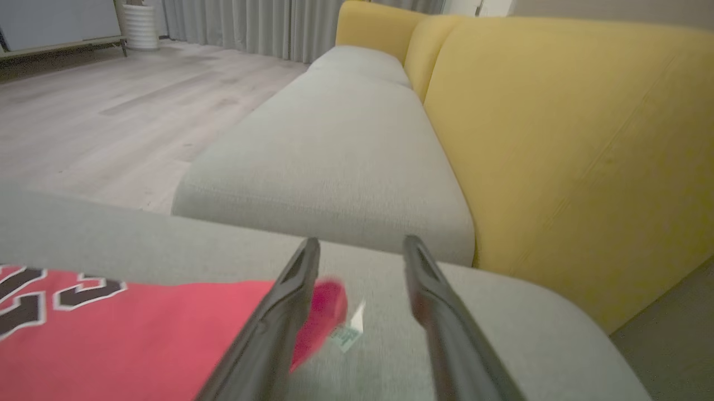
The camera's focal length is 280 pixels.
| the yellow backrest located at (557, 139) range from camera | 15.4 inches |
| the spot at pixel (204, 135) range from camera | 51.0 inches |
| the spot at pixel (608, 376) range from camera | 10.4 inches |
